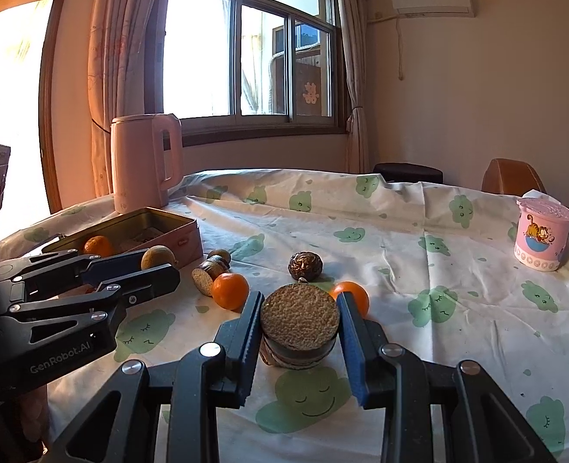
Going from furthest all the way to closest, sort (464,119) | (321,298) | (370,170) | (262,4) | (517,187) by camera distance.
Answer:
1. (370,170)
2. (464,119)
3. (262,4)
4. (517,187)
5. (321,298)

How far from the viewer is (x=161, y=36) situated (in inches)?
39.38

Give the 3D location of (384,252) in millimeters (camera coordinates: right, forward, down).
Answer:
(124, 318, 27)

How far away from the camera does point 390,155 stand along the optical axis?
242.5 centimetres

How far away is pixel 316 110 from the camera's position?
86.04 inches

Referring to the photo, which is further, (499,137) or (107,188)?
(499,137)

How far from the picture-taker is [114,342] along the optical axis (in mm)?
97

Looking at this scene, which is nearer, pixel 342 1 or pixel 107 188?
pixel 107 188

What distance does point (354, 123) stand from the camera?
2229 mm

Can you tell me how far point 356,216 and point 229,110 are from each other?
1.408 meters

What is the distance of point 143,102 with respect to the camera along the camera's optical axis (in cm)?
105.7

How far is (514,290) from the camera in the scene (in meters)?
0.214

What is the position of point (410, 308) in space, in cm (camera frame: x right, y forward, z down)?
(11.4, 21.8, 7.1)

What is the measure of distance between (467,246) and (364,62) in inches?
93.78

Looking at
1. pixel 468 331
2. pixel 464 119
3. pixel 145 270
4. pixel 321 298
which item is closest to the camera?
pixel 321 298

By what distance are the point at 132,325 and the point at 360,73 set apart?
99.23 inches

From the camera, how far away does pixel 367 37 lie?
2118 mm

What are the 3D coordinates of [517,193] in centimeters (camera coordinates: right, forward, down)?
(106.9, 87.6, -17.3)

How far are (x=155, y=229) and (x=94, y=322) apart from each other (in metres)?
0.343

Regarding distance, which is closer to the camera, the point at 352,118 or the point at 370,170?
the point at 352,118

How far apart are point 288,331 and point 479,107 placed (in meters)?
2.546

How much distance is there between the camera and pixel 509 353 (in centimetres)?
14.2

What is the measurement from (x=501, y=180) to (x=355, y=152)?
1.492 m
